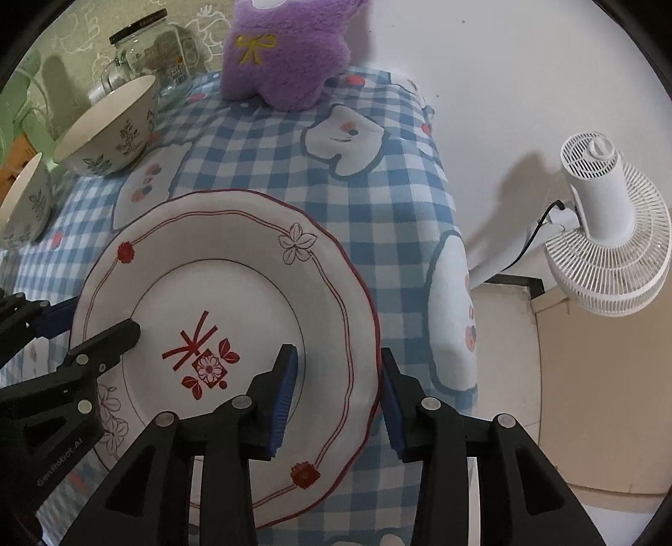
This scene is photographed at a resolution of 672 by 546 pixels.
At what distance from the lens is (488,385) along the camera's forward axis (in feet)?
2.665

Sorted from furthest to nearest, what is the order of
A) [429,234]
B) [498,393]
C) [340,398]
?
[498,393], [429,234], [340,398]

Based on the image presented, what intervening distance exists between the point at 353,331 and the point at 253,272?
6.3cm

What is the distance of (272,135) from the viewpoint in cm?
18.6

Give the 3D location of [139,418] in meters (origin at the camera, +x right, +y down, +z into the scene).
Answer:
(-0.111, 0.075, 0.103)

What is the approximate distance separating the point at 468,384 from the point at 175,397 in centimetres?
16.5

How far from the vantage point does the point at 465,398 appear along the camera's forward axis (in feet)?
0.409

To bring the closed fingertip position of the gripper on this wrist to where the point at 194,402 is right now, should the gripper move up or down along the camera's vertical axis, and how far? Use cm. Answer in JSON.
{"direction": "down", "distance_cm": 2.5}

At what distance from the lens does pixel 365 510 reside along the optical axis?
10.2cm

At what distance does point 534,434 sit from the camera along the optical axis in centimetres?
73.1

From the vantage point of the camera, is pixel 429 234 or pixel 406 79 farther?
pixel 406 79

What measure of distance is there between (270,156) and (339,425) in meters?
0.184

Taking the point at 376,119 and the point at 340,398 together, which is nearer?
the point at 340,398

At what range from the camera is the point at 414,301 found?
0.469ft

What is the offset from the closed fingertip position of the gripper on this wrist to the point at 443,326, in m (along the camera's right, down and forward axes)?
(0.062, -0.015, 0.009)

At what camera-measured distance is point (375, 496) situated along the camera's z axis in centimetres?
10.6

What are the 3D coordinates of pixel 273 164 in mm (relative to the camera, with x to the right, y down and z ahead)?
(-45, -93, 174)

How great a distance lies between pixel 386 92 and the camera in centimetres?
22.0

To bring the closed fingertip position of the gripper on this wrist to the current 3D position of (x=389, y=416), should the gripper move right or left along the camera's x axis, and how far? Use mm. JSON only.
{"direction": "right", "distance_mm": 20}

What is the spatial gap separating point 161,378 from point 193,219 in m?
0.092

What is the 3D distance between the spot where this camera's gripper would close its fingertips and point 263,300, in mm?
48

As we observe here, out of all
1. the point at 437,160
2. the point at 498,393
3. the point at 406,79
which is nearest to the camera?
the point at 437,160

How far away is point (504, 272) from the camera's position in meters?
0.853

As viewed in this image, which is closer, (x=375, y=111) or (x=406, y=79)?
(x=375, y=111)

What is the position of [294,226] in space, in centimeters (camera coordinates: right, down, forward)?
(-1.9, -3.0, 12.2)

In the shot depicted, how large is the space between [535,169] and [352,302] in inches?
20.73

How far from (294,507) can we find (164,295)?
13.1cm
